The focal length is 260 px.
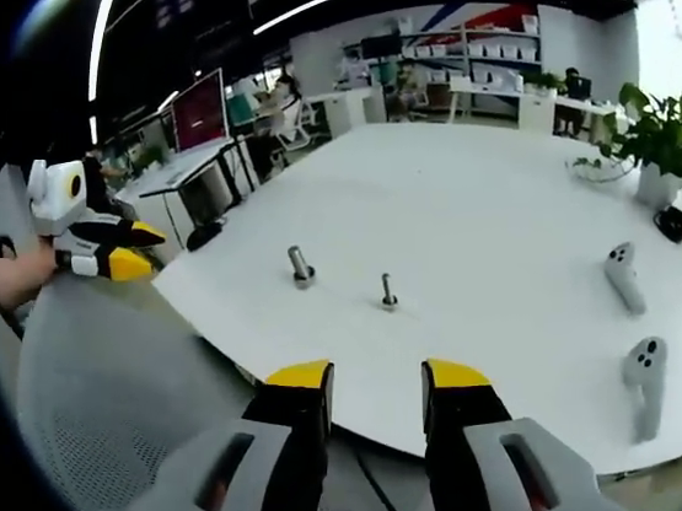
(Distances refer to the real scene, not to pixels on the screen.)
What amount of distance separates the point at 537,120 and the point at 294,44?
578.8cm

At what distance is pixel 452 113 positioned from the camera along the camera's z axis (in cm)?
267.1

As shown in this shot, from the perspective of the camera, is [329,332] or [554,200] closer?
[329,332]

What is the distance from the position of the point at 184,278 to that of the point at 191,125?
622 mm

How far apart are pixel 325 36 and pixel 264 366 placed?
664.2 centimetres

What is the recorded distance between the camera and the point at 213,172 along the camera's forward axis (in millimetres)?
2138

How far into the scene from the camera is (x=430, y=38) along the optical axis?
375.1 centimetres

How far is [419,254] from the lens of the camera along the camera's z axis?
402 millimetres

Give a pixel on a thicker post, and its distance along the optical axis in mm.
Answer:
[300, 267], 389 mm

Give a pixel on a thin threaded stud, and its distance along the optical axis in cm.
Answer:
(388, 297), 33.0 cm

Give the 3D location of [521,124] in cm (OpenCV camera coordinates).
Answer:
(196.1, -145.2, 208.9)

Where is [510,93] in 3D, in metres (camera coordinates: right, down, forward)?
(1.806, -1.774, 1.978)

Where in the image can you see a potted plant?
(660, 139)

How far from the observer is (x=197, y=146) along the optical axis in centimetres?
79.8

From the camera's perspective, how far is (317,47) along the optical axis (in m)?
4.665

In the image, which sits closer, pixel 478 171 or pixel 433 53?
pixel 478 171

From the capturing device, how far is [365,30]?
404.9cm

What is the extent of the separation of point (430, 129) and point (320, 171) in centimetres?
54.4

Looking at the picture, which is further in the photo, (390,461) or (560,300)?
(560,300)

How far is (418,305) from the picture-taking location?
32.9 cm
